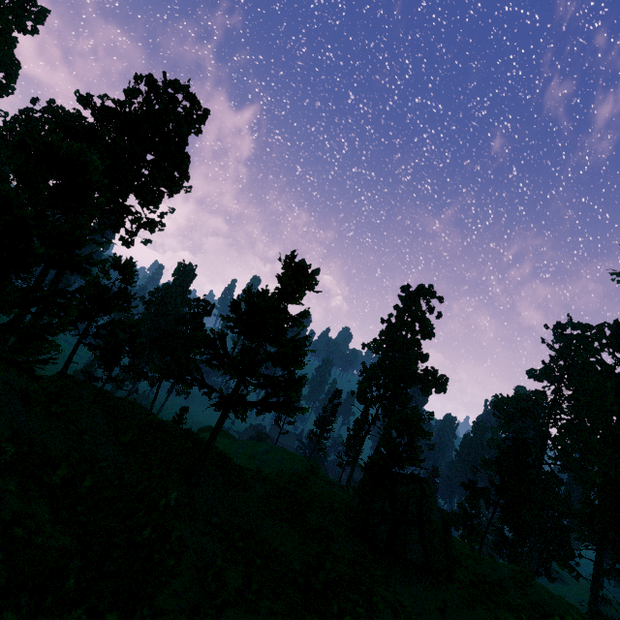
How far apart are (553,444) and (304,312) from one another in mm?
75630

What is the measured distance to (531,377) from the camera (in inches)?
2805

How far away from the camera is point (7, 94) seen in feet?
187

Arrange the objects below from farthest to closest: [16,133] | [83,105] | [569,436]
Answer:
[569,436] → [16,133] → [83,105]

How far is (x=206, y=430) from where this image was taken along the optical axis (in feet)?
234

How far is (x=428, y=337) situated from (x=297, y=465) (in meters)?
36.2

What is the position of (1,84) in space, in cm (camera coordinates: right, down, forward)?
(-5763, -4207, 5791)

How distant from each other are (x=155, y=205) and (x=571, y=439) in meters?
86.0

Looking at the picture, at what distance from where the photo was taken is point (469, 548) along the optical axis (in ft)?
55.4

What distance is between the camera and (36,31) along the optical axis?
2431 inches

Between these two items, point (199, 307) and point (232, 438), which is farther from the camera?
point (232, 438)

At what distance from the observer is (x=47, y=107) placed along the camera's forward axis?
205 feet

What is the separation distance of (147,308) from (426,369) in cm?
6726

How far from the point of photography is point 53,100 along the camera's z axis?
63.2m

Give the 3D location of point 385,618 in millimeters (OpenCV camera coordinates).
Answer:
(2437, 10015, 10062)

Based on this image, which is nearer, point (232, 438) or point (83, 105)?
point (83, 105)

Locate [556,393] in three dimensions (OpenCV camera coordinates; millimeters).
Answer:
(52789, 17942, 66375)

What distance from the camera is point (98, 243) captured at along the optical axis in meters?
6.90

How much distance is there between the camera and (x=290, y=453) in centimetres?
6625

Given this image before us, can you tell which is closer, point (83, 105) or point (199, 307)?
point (83, 105)

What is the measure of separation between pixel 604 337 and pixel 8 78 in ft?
430

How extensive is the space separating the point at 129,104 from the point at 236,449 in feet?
205

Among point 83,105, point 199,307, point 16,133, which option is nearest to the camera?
point 83,105
